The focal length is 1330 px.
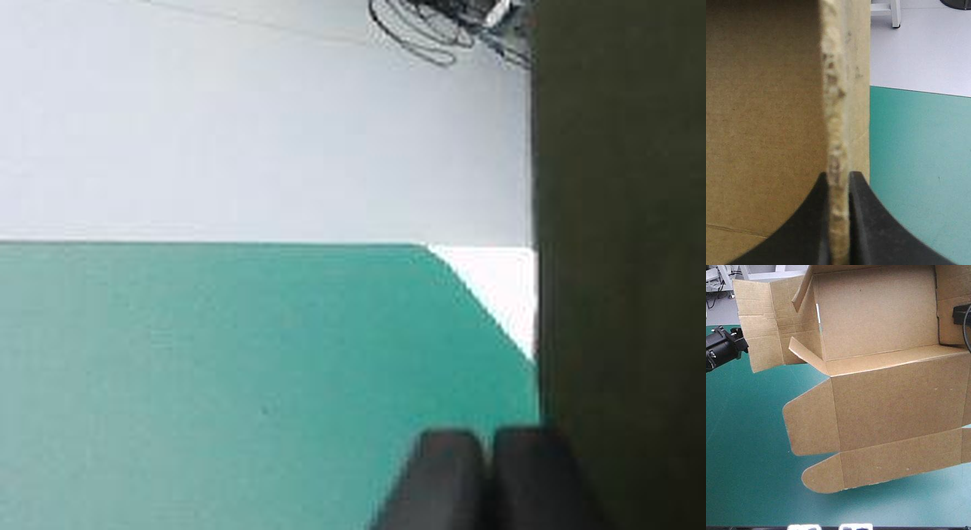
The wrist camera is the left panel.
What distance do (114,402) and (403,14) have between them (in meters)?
3.233

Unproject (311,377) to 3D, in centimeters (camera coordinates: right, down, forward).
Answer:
(-2.4, 6.5, 78.4)

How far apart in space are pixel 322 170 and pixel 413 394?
1.995 meters

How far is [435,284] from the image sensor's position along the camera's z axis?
0.960 m

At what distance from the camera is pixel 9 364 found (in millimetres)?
657

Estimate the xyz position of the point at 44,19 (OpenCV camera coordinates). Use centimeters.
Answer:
(-58.8, -47.3, 261.1)

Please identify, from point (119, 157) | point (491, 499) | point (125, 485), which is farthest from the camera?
point (119, 157)

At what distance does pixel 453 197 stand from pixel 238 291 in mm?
2290

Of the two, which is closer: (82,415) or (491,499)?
(491,499)

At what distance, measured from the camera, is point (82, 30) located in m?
2.667

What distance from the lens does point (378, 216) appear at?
2.784 metres

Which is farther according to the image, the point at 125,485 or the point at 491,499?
the point at 125,485

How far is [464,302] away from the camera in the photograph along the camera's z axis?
964 mm

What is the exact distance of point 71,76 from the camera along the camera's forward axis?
2506 mm

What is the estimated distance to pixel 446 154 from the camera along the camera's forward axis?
324.6cm

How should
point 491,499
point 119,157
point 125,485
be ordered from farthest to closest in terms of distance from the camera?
point 119,157, point 125,485, point 491,499

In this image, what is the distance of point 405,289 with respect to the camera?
3.055 ft

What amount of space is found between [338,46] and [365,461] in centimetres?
270.3

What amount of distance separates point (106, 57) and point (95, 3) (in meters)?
0.210

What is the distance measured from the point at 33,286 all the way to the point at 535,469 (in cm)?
63.3

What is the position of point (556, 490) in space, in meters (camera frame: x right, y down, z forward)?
(0.015, 0.017, 0.102)

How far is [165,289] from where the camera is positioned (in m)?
0.776
